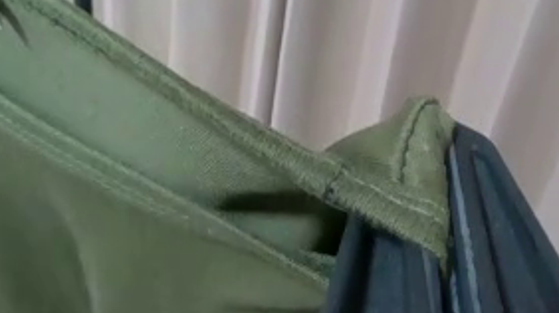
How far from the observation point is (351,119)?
1013 millimetres

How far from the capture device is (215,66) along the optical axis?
42.56 inches

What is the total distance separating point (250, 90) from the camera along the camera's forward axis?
1090 mm

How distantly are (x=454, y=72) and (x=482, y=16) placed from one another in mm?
88

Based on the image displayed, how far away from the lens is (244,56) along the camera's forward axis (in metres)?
1.052

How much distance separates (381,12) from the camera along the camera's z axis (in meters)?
0.891

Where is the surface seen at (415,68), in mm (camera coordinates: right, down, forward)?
(190, -122, 878)

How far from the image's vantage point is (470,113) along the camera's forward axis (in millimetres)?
865

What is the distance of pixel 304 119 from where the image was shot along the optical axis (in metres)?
1.049

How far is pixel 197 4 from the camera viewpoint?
103.4 centimetres

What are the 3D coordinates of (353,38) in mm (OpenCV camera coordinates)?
(111, -170, 928)

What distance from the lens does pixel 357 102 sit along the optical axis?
38.82 inches

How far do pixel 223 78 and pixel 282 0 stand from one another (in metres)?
0.178

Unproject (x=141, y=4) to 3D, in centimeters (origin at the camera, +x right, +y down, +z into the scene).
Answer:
(-22.5, -25.5, 114.2)
